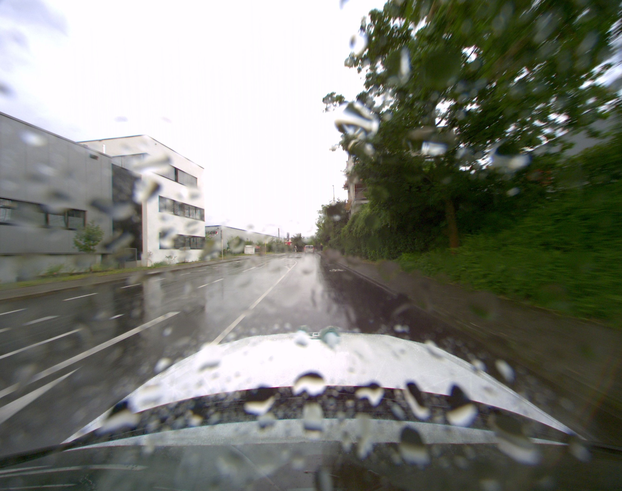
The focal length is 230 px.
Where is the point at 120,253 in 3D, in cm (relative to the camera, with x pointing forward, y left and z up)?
(1916, 1608, -76)

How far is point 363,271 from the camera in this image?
11996mm

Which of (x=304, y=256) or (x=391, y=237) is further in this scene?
(x=304, y=256)

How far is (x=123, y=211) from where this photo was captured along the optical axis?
66.5ft

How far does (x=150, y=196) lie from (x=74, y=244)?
8322 mm

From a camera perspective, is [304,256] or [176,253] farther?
[304,256]

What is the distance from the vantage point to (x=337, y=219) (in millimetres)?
32955

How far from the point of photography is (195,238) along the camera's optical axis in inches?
1156

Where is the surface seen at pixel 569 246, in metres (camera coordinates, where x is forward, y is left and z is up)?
(5.22, -5.71, -0.06)

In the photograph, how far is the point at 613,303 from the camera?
362 cm

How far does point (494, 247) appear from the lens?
7.12m

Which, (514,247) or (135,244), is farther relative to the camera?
(135,244)

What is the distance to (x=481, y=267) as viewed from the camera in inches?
250

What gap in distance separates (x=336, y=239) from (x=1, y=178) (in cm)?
2781

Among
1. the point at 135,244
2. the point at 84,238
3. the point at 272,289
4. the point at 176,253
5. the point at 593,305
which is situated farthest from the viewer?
the point at 176,253

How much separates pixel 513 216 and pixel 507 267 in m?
3.42

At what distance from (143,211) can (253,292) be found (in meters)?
20.6

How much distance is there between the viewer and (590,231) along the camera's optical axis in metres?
5.01

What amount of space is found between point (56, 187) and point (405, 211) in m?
21.0

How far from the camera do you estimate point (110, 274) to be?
507 inches

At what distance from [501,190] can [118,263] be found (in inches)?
847

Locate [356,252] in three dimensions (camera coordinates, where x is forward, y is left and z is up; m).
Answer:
(20.83, -3.71, -0.72)

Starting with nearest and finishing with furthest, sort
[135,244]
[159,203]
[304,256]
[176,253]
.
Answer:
[135,244]
[159,203]
[176,253]
[304,256]
